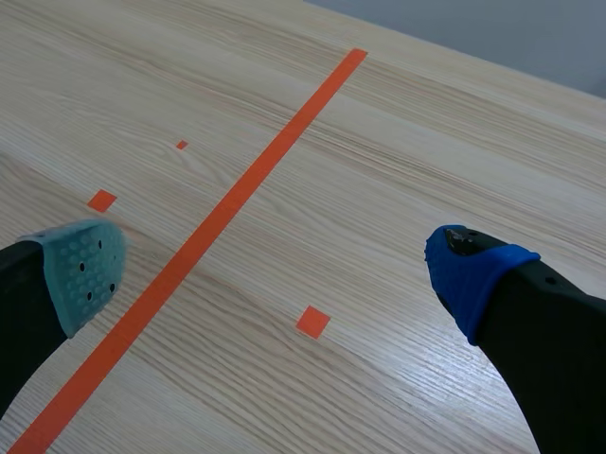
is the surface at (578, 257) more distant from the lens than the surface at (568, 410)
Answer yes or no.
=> yes
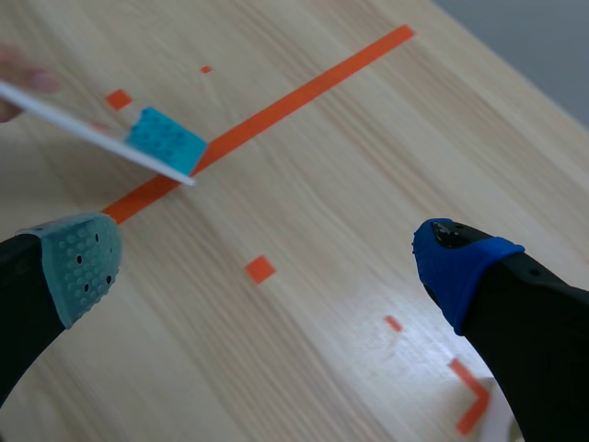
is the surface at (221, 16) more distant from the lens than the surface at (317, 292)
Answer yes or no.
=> yes
